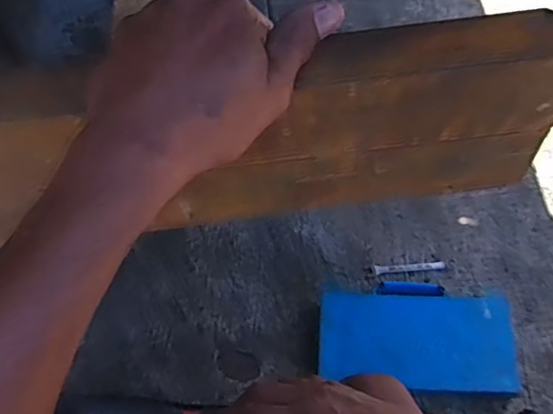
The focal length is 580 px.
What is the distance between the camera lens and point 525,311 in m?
0.960

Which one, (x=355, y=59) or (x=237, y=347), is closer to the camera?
(x=355, y=59)

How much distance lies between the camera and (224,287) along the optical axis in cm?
102.8

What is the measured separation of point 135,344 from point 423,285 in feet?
1.619

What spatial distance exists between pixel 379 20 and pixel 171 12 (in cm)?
112.9

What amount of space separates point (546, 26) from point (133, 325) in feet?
2.748

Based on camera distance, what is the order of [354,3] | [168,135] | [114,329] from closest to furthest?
[168,135], [114,329], [354,3]

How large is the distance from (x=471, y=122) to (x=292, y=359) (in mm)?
652

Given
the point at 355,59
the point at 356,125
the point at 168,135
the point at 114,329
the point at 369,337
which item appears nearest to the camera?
the point at 168,135

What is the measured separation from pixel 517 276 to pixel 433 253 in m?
0.147

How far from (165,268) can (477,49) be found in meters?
0.821

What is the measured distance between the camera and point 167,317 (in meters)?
1.006

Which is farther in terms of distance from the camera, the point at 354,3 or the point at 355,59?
the point at 354,3

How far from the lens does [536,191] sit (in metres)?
1.072

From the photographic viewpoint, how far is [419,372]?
88.2 cm

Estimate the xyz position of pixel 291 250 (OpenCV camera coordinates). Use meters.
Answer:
(0.027, 0.078, 1.043)

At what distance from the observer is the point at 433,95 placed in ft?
1.107

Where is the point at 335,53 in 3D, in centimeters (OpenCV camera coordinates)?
(3.3, -8.6, 32.7)

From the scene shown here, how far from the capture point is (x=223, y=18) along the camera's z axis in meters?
0.291

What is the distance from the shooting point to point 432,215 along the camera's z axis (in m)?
1.062

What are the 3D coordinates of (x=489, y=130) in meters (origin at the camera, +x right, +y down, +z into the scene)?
(0.141, -0.051, 0.383)

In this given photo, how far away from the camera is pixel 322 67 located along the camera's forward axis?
0.325 metres

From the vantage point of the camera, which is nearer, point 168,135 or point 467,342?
point 168,135
